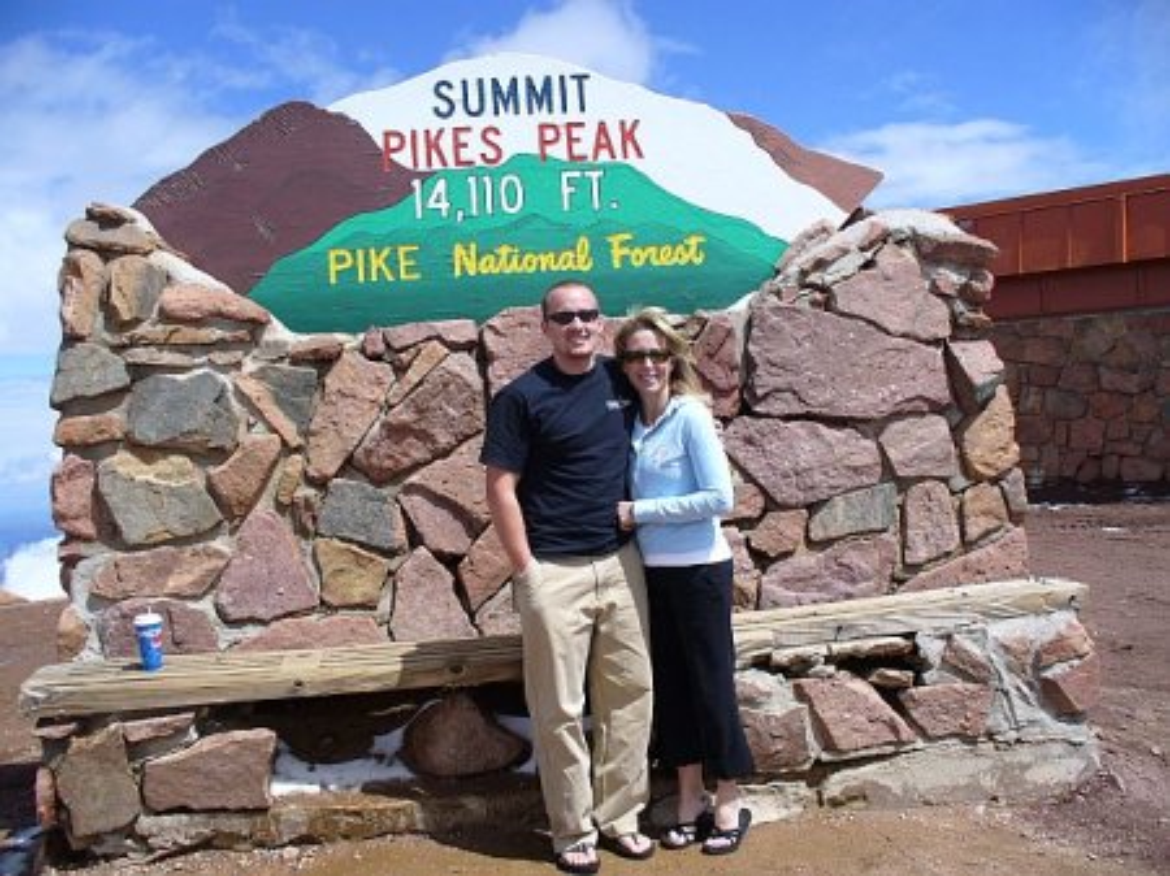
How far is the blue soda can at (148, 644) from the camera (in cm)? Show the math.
Endpoints: (148, 610), (148, 671)
True span ≈ 17.2 cm
Span in pixels = 671 - 610 = 61 px
Focal length ≈ 1150 px
Distance = focal length · true span / span in pixels = 1150 · 17.2 / 61 = 324.3 cm
